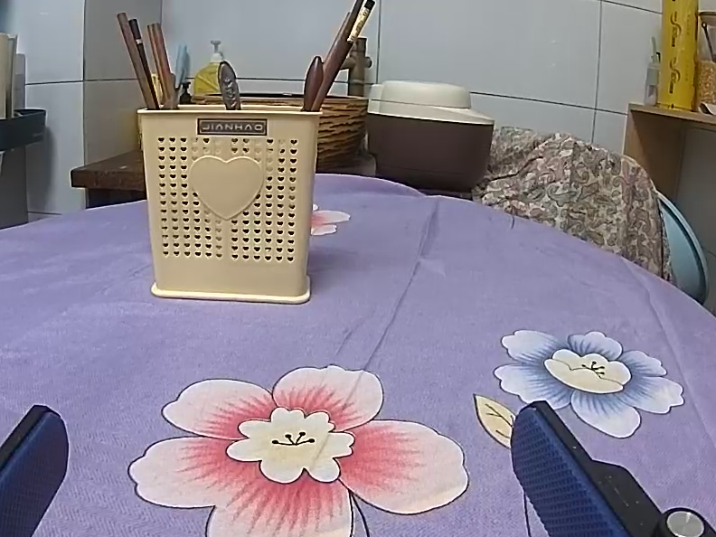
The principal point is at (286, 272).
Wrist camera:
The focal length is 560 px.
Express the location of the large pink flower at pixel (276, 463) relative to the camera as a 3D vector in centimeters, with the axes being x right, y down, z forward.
(-0.6, 10.6, 26.4)
